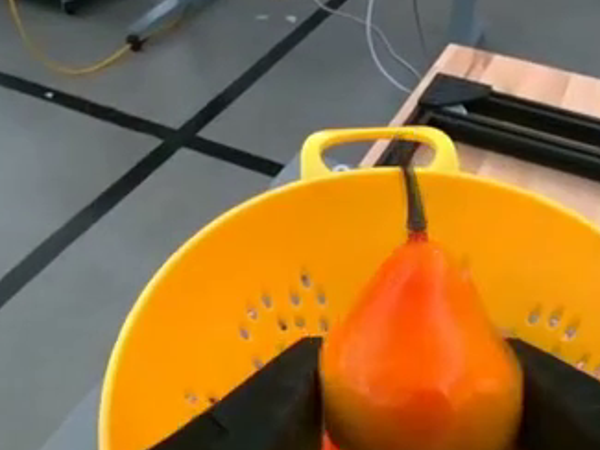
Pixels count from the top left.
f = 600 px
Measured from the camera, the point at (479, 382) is 3.0 in away.
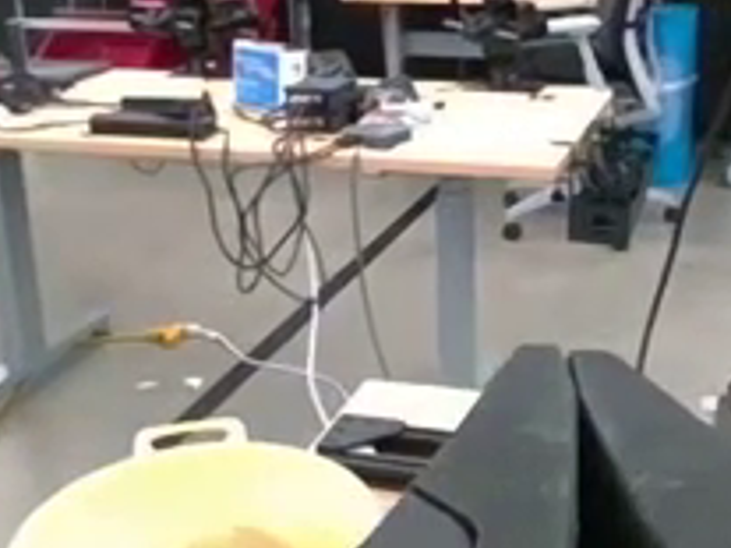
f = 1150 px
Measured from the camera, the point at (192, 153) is 90.4 in away.
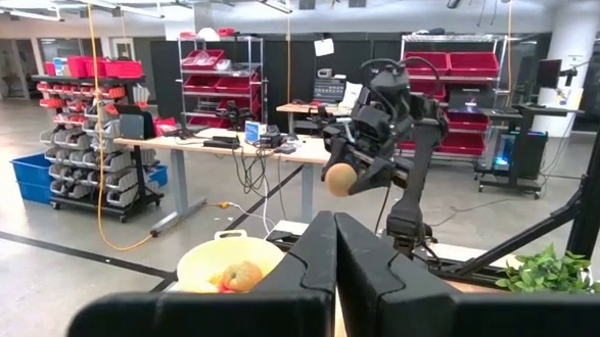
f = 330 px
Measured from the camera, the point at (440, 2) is 181.3 in away.
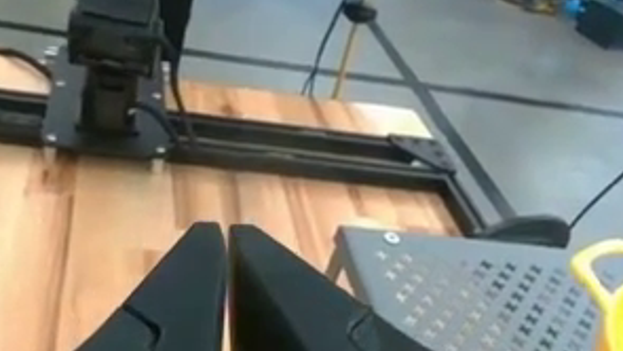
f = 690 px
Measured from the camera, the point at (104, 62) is 24.3 in away.
